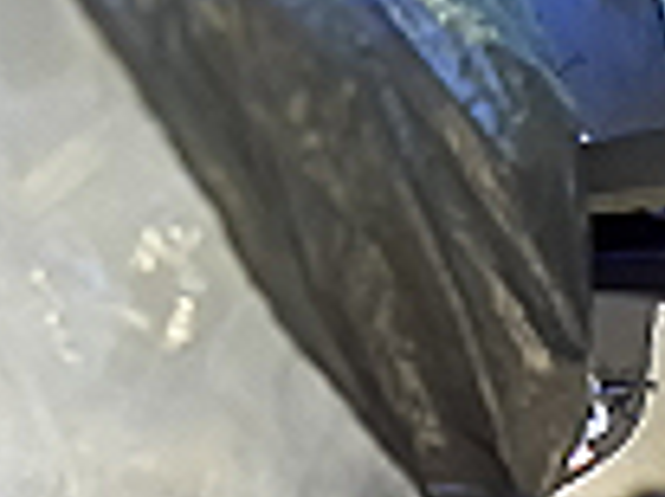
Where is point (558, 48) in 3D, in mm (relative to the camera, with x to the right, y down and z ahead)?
(191, -170, 498)

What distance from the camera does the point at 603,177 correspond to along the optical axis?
0.714 feet

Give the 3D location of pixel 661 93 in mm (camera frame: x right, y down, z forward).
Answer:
(333, -158, 598)

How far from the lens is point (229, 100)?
9.7 centimetres

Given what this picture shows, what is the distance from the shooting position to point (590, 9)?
565 millimetres

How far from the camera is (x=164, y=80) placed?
94 mm

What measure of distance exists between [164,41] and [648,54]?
0.63m

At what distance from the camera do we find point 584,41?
560 millimetres

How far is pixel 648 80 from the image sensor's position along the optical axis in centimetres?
59.2

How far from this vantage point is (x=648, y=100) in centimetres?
59.0

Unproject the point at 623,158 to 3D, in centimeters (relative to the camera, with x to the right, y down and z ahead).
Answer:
(10.6, -3.3, 21.7)

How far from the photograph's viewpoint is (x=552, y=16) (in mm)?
538

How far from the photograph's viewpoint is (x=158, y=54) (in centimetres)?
9.4
